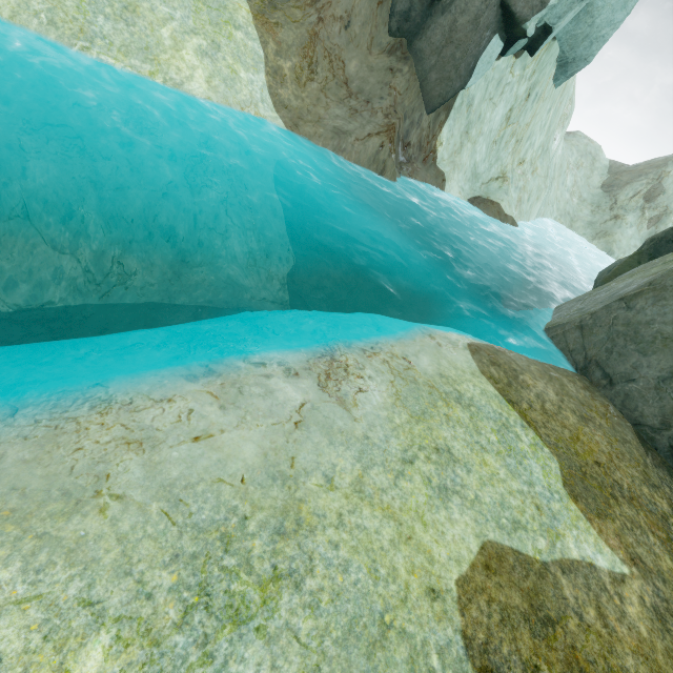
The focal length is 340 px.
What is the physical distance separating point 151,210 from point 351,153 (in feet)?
31.3

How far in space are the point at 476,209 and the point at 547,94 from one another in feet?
29.3

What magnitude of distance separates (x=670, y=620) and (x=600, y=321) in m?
7.93

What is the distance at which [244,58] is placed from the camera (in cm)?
1483

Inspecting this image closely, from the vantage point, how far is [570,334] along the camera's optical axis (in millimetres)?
11625

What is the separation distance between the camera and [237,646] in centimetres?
311

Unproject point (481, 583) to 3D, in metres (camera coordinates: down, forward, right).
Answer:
(3.35, 4.57, 1.96)

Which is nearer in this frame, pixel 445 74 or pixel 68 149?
pixel 68 149

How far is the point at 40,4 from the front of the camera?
35.4ft

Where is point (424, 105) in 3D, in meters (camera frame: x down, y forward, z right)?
(-12.80, 18.66, 4.87)

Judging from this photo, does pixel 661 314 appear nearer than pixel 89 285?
Yes

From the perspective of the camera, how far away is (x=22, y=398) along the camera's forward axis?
4.15 m

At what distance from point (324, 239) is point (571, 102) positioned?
25.2 m

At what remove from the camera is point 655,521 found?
721 centimetres

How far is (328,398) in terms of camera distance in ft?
18.6

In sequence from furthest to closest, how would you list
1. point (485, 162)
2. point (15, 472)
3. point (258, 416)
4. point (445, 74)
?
point (485, 162) > point (445, 74) > point (258, 416) > point (15, 472)

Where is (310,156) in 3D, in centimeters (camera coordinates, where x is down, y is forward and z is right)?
(-857, 1599, -122)

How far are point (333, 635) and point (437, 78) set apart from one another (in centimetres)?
2243

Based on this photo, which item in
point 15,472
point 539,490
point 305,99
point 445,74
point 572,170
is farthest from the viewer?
point 572,170

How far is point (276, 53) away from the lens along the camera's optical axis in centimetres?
1566

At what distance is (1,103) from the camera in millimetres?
10234

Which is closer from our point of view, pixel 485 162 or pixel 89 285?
pixel 89 285

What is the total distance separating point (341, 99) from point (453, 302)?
40.7ft
